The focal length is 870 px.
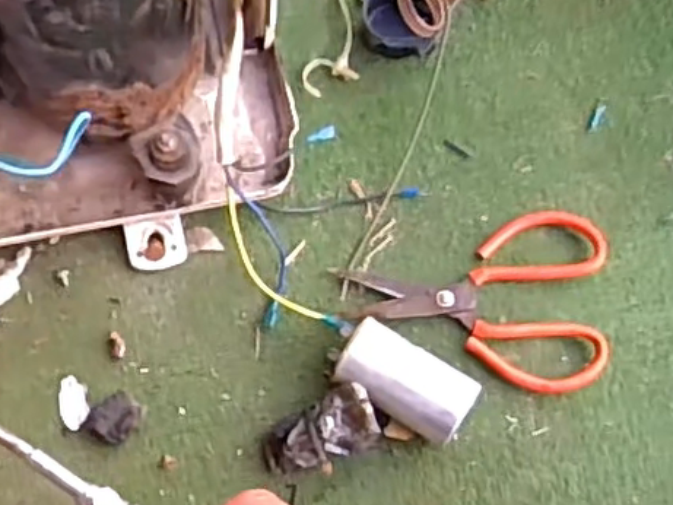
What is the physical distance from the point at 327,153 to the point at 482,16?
6.13 inches

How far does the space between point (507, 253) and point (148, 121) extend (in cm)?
26.5

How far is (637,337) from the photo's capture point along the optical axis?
63.2 cm

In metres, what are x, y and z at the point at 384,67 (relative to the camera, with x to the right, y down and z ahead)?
(0.036, -0.135, 0.678)

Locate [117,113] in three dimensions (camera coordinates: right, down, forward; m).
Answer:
(-0.134, -0.083, 0.546)

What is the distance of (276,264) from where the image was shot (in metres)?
0.637

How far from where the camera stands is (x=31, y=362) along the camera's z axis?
0.622 m

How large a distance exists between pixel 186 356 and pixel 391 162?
0.209m

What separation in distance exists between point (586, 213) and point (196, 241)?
0.289 metres

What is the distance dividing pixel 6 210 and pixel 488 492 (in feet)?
1.295

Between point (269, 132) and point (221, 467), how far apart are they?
24.4 cm

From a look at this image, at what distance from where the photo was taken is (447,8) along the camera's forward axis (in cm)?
64.7

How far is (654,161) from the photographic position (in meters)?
0.664

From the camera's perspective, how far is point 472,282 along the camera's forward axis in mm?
623

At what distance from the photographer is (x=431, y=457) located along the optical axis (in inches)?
23.59

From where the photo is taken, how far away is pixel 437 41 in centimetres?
65.6

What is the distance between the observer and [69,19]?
429 millimetres

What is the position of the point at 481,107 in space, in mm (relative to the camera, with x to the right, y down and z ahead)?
(108, -105, 671)
